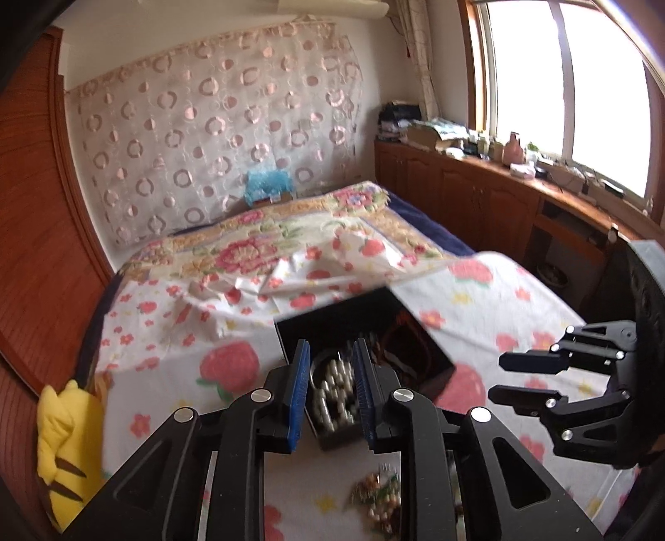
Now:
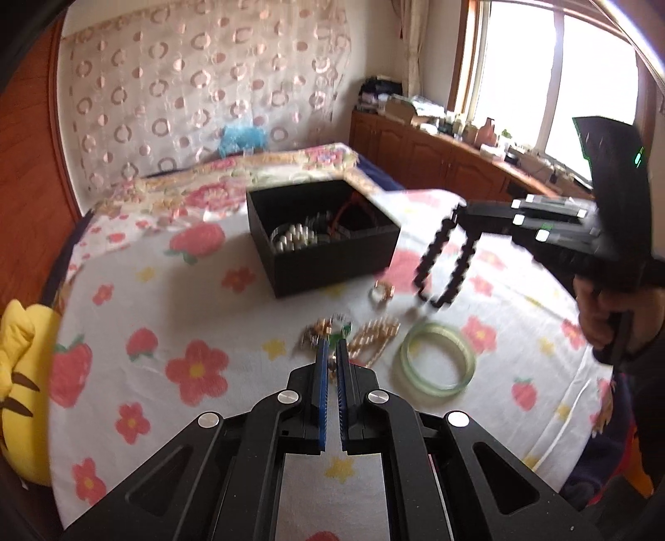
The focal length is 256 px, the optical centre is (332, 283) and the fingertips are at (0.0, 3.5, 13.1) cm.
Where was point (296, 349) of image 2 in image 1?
[346, 505]
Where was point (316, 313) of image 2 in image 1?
[364, 466]
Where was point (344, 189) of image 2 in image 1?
[388, 299]
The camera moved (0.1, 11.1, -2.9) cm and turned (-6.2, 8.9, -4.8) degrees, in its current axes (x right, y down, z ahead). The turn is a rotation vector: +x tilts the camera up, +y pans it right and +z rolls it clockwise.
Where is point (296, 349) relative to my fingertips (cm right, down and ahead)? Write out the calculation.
In image 1: (346, 505)
Lens distortion: too large to triangulate
Depth by eye ~ 19.9 cm
Right of the camera ~ -2.9 cm
Down from the camera ~ 5.3 cm
Offset = (right, down, depth) - fingertips = (-2.9, 5.3, 19.9) - (0.0, 3.5, 13.1) = (-2.9, 1.8, 6.8) cm
Between the fingers? no
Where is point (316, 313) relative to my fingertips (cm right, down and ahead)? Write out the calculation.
In image 1: (364, 466)
Lens distortion: too large to triangulate
Depth by eye ~ 22.8 cm
Right of the camera = (x - centre x) * depth / focal length = (316 - 332) * 22.8 / 256 = -1.4 cm
Down from the camera = (y - centre y) * depth / focal length = (313 - 283) * 22.8 / 256 = 2.7 cm
Offset = (right, down, depth) - fingertips = (-1.4, 2.7, 22.8) - (0.0, 3.5, 13.1) = (-1.4, -0.8, 9.7) cm
Between the fingers? no
